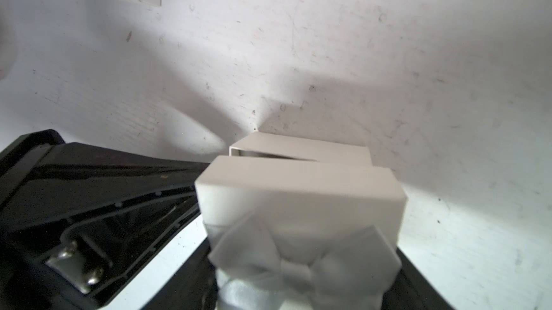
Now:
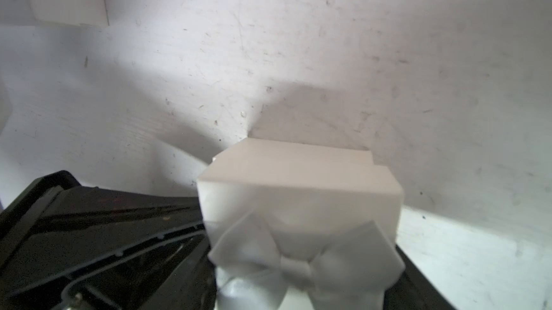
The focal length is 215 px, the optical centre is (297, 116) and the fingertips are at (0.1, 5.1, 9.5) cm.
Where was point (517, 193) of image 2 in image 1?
[523, 207]
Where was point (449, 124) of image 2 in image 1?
[472, 141]
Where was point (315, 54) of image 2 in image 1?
[361, 63]
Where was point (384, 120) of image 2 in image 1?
[415, 130]
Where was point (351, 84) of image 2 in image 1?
[390, 93]
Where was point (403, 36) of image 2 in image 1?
[443, 59]
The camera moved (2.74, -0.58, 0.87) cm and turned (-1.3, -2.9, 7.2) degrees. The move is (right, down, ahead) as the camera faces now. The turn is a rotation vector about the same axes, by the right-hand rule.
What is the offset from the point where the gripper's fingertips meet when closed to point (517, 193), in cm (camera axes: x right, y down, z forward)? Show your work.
Same point in image 1: (523, 207)
Lens distortion: small
Without the rotation = (523, 207) rotated by (1.3, 2.9, -7.2) degrees = (555, 175)
Shift in x = 555 − 517 = 38 px
Pixels from centre = 555 − 297 = 258 px
Depth = (focal length × move right − pixels from centre × move ahead) ÷ shift = (215 × 2.74 − 258 × 0.87) ÷ 38 = (589.1 − 224.46) ÷ 38 = 364.64 ÷ 38 = 9.6 cm
Right of the camera ≈ 9.9 cm
Down from the camera ≈ 3.2 cm
Offset = (right, down, depth) − fingertips = (9.9, 3.2, 9.6) − (0.1, 5.1, 9.5) = (9.8, -1.9, 0.1) cm
Between the fingers? no
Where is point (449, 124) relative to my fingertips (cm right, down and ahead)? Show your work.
Same point in image 1: (472, 141)
Lens distortion: small
Without the rotation = (472, 141) rotated by (1.3, 2.9, -7.2) degrees = (492, 113)
Shift in x = 492 − 449 = 43 px
Pixels from centre = 492 − 297 = 195 px
Depth = (focal length × move right − pixels from centre × move ahead) ÷ shift = (215 × 2.74 − 195 × 0.87) ÷ 43 = (589.1 − 169.65) ÷ 43 = 419.45 ÷ 43 = 9.8 cm
Right of the camera = (x − centre x) × depth ÷ focal length = (449 − 297) × 9.8 ÷ 215 = 6.9 cm
Down from the camera = (y − centre y) × depth ÷ focal length = (124 − 116) × 9.8 ÷ 215 = 0.4 cm
Offset = (right, down, depth) − fingertips = (6.9, 0.4, 9.8) − (0.1, 5.1, 9.5) = (6.8, -4.7, 0.3) cm
Between the fingers? no
